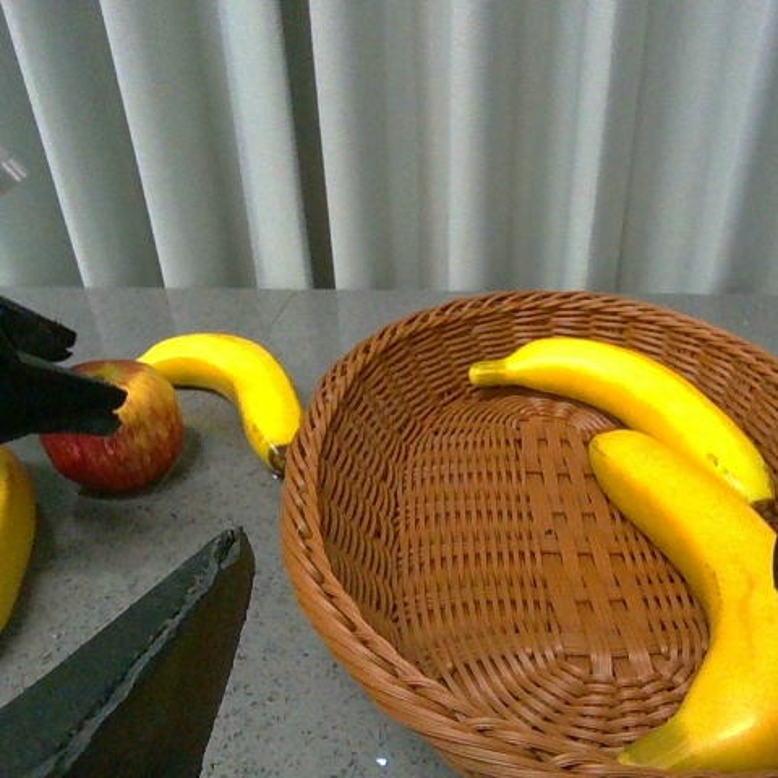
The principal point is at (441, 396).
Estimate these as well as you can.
Query: x, y, z in cm of the red apple relative to the camera (x right, y down, z forward)?
Result: [-16.7, 3.4, 33.9]
Query: Starting at the gripper's fingertips, how far do you go along each camera axis (x right, y down, z forward) to get to the yellow banana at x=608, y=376? Answer in cm as x, y, z.
Result: [9.2, -3.4, 28.8]
